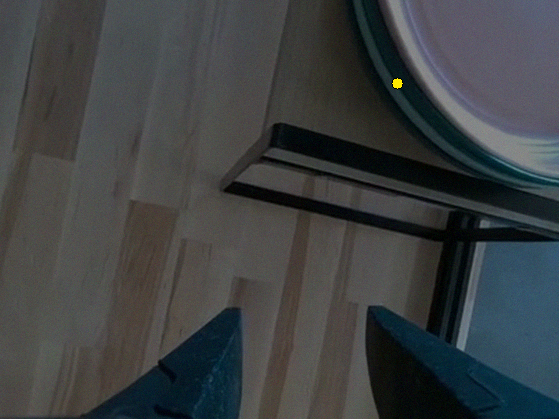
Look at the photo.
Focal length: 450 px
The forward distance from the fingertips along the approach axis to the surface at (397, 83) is 0.104 metres.
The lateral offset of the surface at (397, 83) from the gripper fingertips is 0.044 metres to the right.
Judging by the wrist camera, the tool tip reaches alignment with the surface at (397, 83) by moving up.
